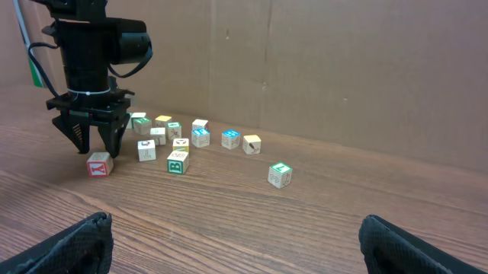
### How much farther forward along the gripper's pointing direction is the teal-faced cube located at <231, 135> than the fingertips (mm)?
413 mm

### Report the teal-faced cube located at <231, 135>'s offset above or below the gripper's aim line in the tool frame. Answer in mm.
down 149 mm

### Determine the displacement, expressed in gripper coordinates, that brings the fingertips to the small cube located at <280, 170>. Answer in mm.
right 63 mm / down 156 mm / forward 285 mm

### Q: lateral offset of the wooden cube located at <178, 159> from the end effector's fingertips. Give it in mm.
left 113 mm

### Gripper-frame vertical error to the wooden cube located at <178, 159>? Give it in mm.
down 146 mm

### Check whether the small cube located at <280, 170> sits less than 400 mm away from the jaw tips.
yep

